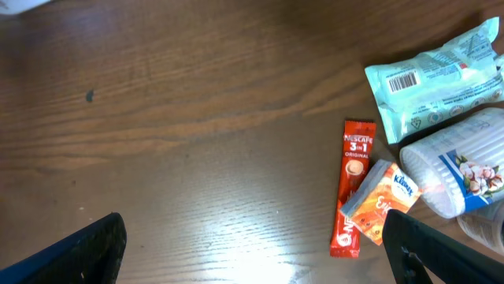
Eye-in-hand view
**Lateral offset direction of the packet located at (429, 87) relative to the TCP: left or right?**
Right

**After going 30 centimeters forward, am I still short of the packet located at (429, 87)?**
No

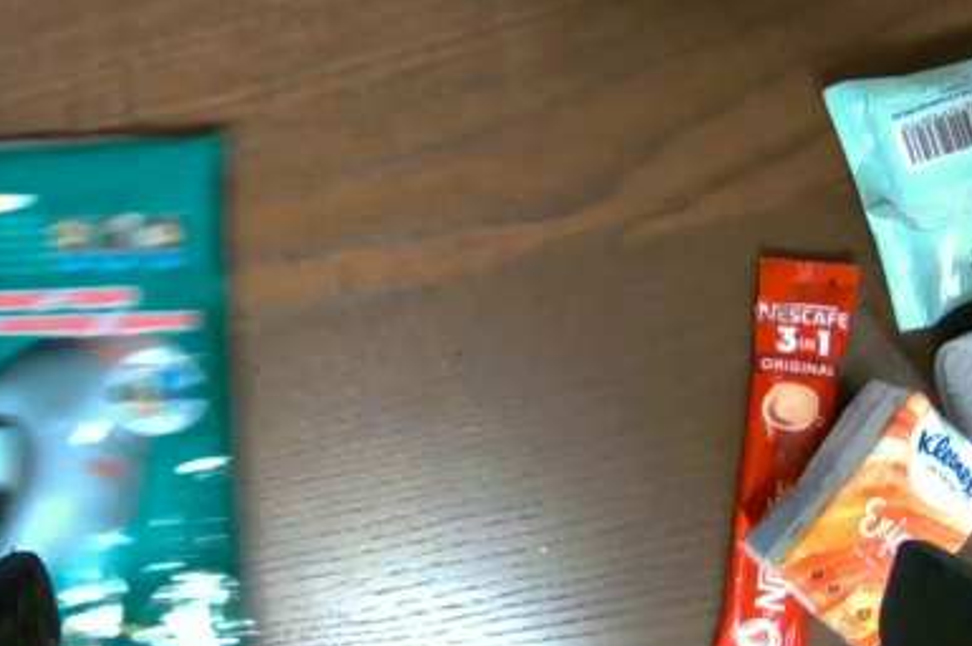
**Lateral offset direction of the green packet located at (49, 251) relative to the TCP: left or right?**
Left

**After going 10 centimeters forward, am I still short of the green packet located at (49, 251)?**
Yes

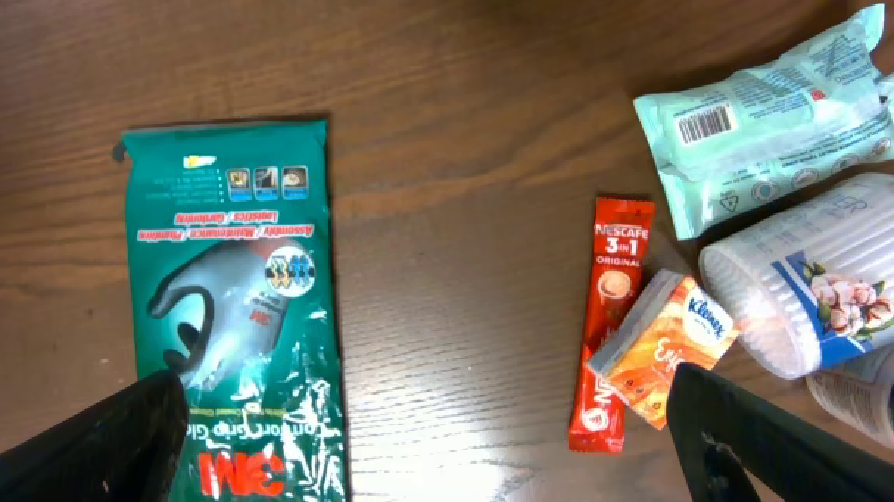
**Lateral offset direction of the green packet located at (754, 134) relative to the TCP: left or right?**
Right

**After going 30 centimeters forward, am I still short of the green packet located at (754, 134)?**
No

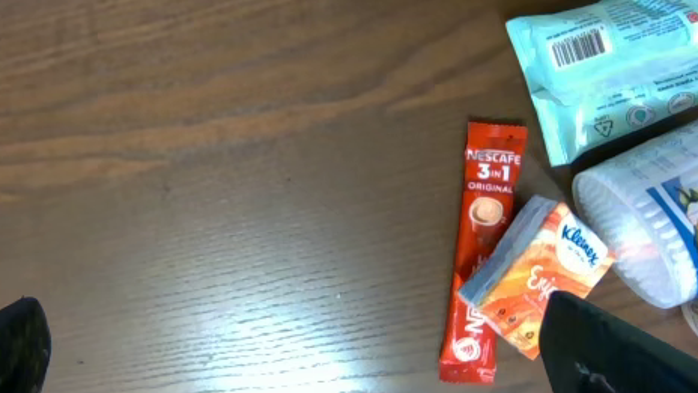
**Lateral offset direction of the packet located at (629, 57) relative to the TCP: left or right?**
Right

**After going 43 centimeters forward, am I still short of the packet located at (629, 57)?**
No

